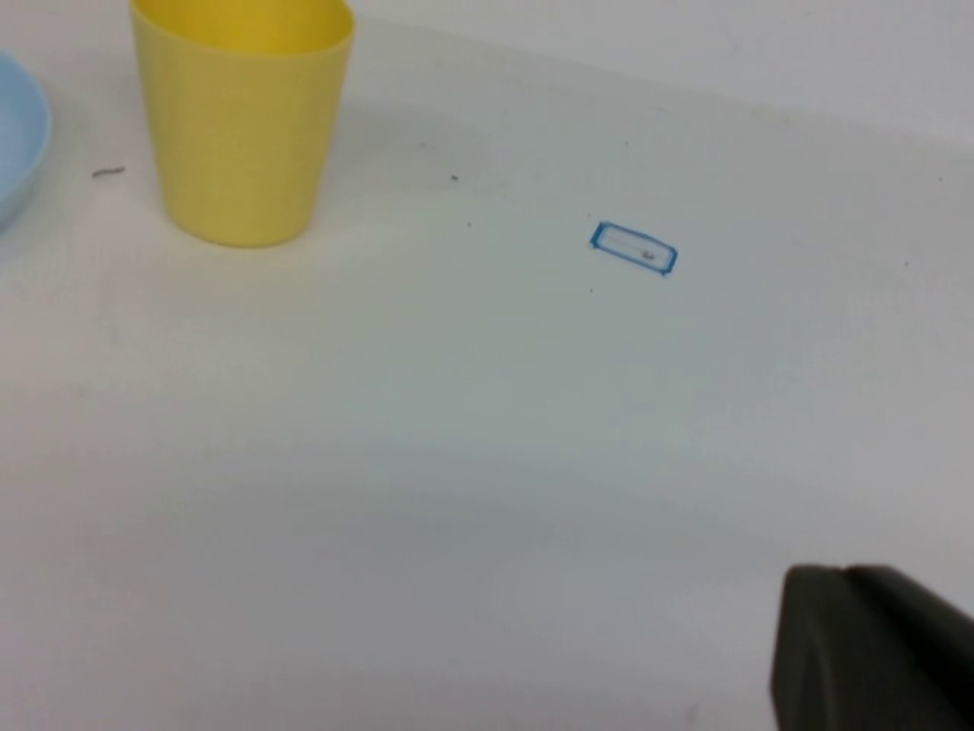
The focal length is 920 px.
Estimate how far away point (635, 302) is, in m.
0.36
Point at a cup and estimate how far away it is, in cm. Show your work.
Location: (242, 124)
Edges: (149, 124), (335, 124)
Size in pixels = 335 − 149 = 186 px
Actual size ≈ 6.1 cm
Depth = focal length × actual size / size in pixels = 920 × 6.1 / 186 = 30.2 cm
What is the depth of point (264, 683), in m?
0.23
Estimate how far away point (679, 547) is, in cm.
28.3
